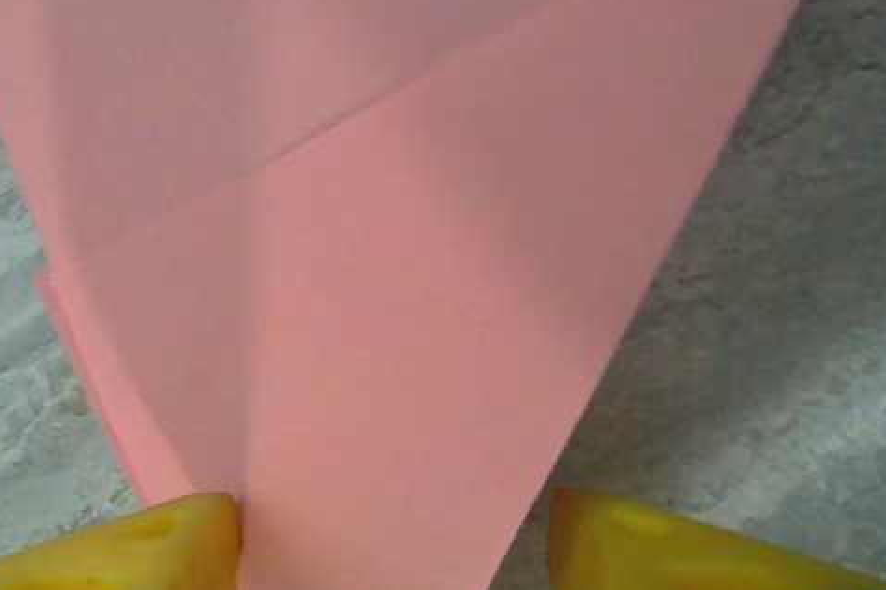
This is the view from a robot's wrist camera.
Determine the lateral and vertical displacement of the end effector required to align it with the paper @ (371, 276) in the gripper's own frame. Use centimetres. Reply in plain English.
The sideways and vertical offset from the gripper's axis to the paper @ (371, 276) is 0.2 centimetres to the left and 3.0 centimetres up.

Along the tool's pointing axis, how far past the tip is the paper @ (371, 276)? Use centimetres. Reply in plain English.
Ignoring sideways offset, the paper @ (371, 276) is ahead of the fingertips along the tool axis by 1.3 centimetres.

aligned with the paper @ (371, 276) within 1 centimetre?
No.

